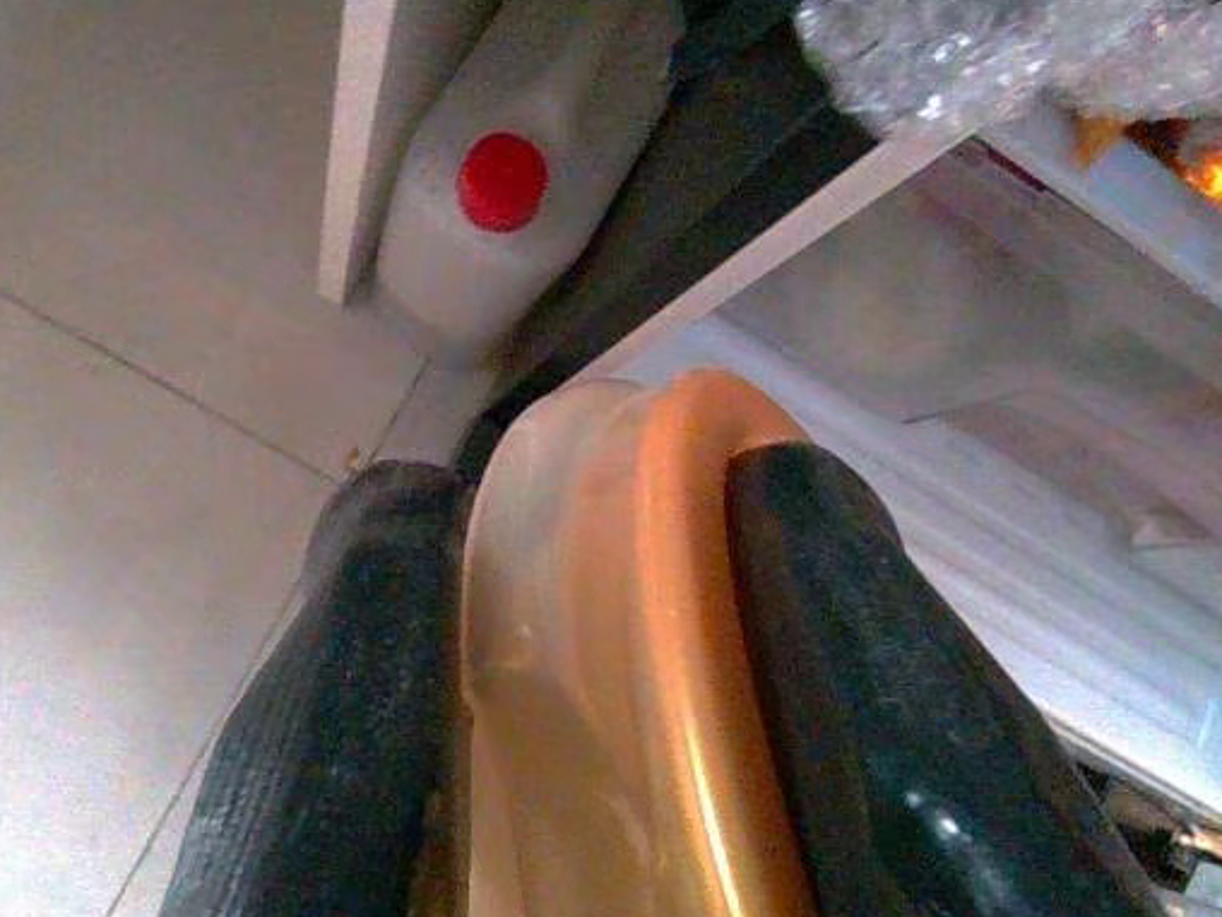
The physical width of the red cap located at (525, 145) comes out to 0.04 meters.
Between the red cap located at (525, 145) and the orange container located at (621, 691), the greater distance from the camera belongs to the red cap.
Going straight from the orange container located at (621, 691) to the red cap located at (525, 145) covers 0.41 meters.
